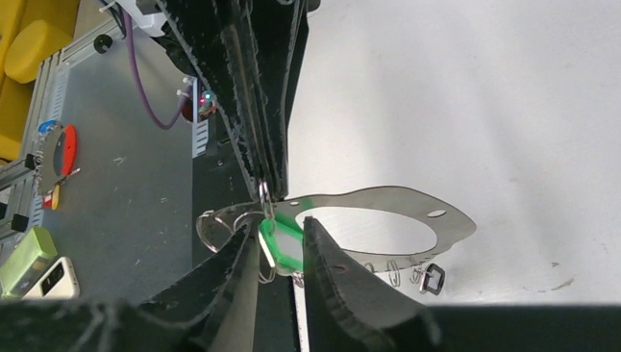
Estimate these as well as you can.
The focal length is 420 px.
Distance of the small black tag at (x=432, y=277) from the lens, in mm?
Maybe 377 millimeters.
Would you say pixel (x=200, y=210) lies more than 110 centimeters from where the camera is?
Nope.
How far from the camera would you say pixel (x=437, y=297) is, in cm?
It's roughly 36.9 centimeters from the lens.
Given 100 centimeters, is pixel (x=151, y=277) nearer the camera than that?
Yep.
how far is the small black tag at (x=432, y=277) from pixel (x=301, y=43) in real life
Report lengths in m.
They're about 0.273 meters apart.
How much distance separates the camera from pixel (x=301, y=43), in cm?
17.5 centimeters or so.
